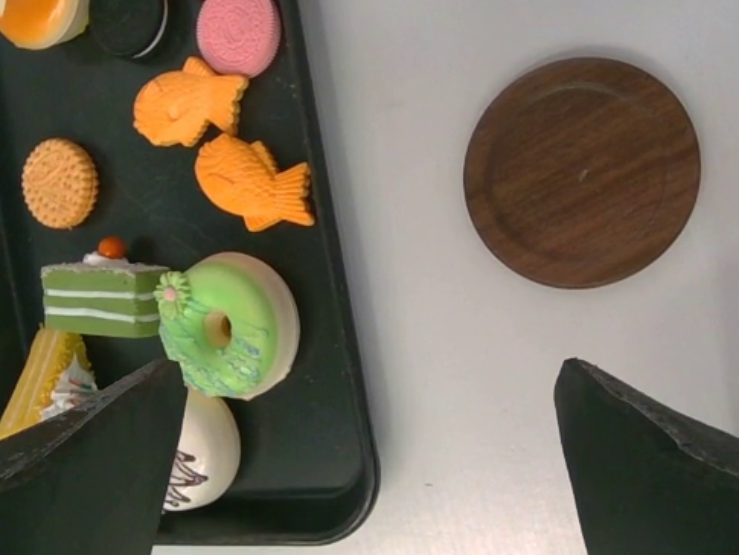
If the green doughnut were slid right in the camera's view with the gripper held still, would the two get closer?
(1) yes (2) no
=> 1
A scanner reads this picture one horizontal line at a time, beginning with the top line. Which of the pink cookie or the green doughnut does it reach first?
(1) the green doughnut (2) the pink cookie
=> 2
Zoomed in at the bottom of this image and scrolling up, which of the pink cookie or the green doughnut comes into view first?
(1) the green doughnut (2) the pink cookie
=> 1
